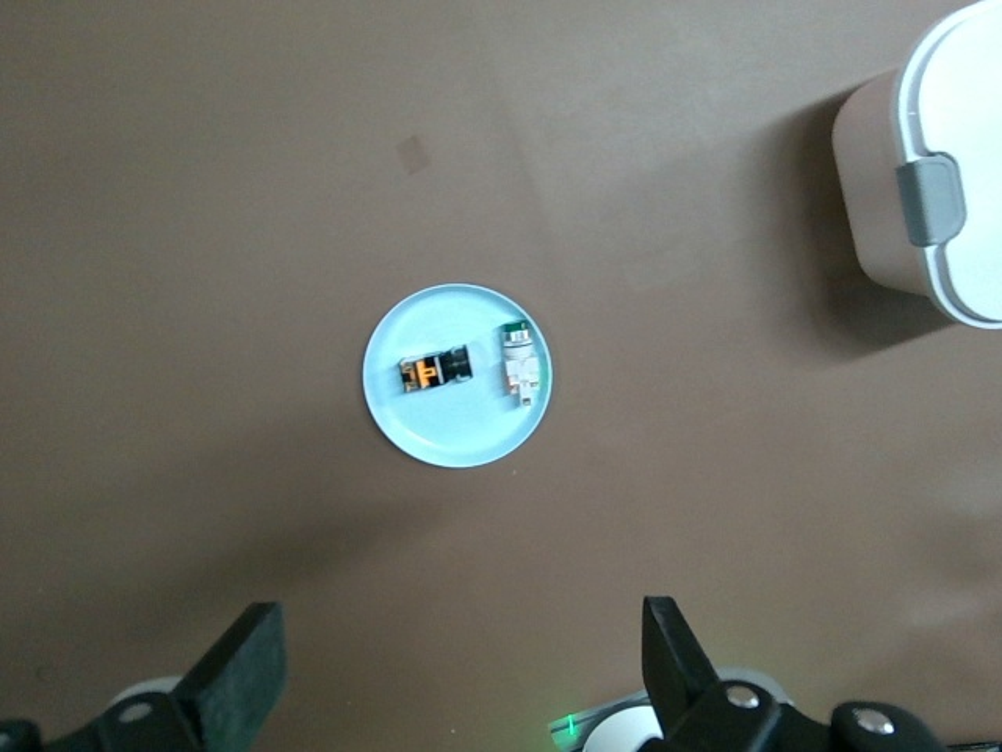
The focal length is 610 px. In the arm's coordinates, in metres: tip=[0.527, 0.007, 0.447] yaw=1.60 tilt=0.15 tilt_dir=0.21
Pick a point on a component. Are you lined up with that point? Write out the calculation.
Component: at (520, 351)
Going straight down, the gripper lands at: (482, 341)
Error right in the image ≈ 0.036 m
Error up in the image ≈ -0.007 m
Image right, in the arm's axes = (cos(yaw), sin(yaw)) = (cos(1.60), sin(1.60)) = (-0.029, 1.000)
Image up, in the arm's axes = (-sin(yaw), cos(yaw)) = (-1.000, -0.029)
Move = error right × image right + error up × image up = 0.036 × (-0.029, 1.000) + (-0.007) × (-1.000, -0.029) = (0.006, 0.036) m
Target = tip + move = (0.527, 0.007) + (0.006, 0.036) = (0.533, 0.043) m
Distance to move = √(0.006² + 0.036²) = 0.036 m
Lined up (within 0.02 m)? 0.036 ≥ 0.02, so no
